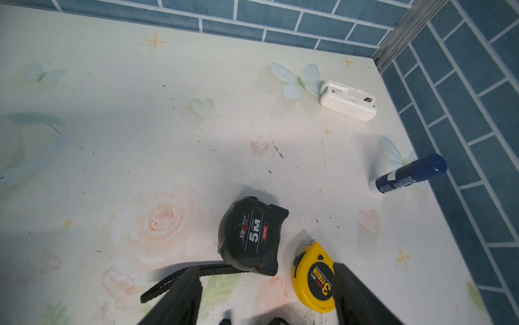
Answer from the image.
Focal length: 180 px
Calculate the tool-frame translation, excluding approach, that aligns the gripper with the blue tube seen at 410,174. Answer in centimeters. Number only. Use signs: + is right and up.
[19.0, -2.4]
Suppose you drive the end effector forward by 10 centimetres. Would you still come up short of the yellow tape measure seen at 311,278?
No.
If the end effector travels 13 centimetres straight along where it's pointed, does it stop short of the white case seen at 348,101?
Yes.
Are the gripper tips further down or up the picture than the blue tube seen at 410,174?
Down.
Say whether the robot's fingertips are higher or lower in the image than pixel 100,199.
Lower.
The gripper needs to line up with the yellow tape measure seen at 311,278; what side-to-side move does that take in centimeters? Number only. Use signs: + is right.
5.3
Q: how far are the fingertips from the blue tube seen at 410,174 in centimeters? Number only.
24.2
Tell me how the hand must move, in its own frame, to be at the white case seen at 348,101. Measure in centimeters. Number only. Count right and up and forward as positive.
[14.9, 4.3, 27.5]
